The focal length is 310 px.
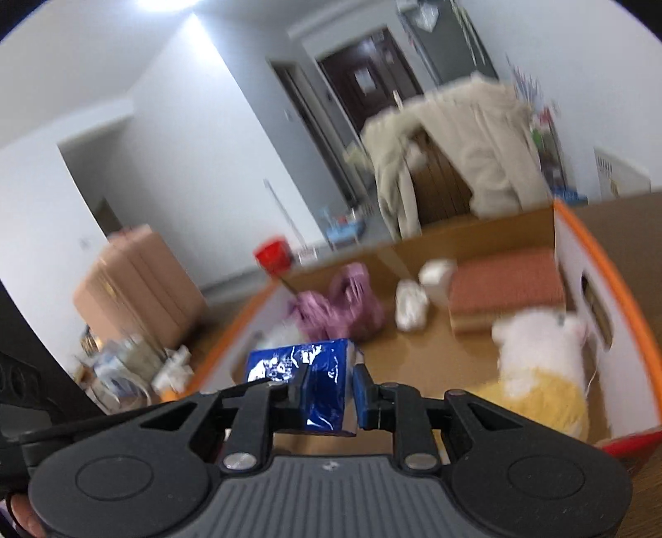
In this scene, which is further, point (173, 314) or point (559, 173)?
point (559, 173)

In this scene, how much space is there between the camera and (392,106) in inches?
141.27

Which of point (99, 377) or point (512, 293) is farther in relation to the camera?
point (99, 377)

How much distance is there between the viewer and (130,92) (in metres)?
2.22

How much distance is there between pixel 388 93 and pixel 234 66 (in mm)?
2319

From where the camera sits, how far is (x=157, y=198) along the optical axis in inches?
118.99

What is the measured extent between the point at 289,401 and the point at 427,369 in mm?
166

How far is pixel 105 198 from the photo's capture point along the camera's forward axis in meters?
3.25

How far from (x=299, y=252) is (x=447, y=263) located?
106.99 inches

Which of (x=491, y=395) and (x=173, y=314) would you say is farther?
(x=173, y=314)

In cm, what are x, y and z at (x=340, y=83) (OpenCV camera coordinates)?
(11.2, -303.0, 356.1)

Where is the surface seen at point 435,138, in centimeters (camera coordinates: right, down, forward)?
(28.4, -44.3, 73.2)

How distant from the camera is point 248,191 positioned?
2665 millimetres

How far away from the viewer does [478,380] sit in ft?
0.65

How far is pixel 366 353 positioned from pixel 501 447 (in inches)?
8.95

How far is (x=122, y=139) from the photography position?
2620mm

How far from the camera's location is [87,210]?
200.6 cm

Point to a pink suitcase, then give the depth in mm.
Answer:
(133, 282), 452 mm
